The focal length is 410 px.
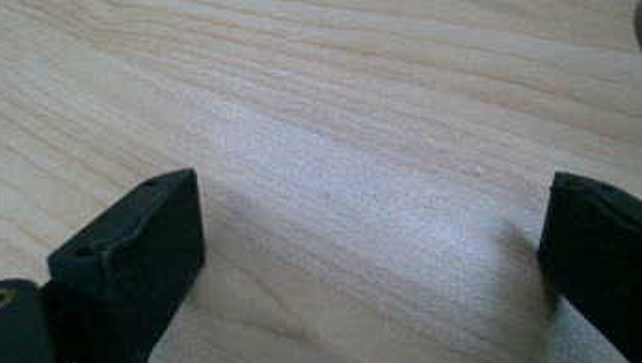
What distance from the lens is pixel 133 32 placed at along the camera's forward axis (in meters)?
0.137

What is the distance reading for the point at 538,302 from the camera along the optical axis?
9.5 cm

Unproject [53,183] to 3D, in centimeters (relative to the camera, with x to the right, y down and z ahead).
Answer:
(-7.4, 0.1, 11.4)

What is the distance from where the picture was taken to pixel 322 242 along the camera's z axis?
103mm

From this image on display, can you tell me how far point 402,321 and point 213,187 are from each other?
0.060 metres

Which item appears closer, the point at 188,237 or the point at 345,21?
the point at 188,237

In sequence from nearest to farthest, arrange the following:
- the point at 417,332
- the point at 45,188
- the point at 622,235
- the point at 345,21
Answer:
the point at 622,235 → the point at 417,332 → the point at 45,188 → the point at 345,21

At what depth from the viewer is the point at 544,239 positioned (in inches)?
3.64

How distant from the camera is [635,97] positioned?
0.118m

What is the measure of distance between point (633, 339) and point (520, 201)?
0.046m

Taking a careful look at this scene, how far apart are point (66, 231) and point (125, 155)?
0.025 m

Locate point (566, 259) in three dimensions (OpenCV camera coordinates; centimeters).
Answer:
(5.0, 1.6, 8.0)

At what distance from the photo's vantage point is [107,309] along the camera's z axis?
60 millimetres

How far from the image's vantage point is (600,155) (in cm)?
11.1

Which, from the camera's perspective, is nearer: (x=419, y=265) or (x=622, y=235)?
(x=622, y=235)

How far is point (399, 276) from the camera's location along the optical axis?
0.099m

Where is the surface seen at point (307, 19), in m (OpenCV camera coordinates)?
(-0.004, -0.055, 0.137)

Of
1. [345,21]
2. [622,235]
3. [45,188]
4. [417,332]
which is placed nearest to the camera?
[622,235]

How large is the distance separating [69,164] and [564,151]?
5.51 inches

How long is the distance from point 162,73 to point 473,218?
10.3 centimetres

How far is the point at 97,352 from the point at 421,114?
9.7 cm

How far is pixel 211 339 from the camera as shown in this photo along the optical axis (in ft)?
0.311
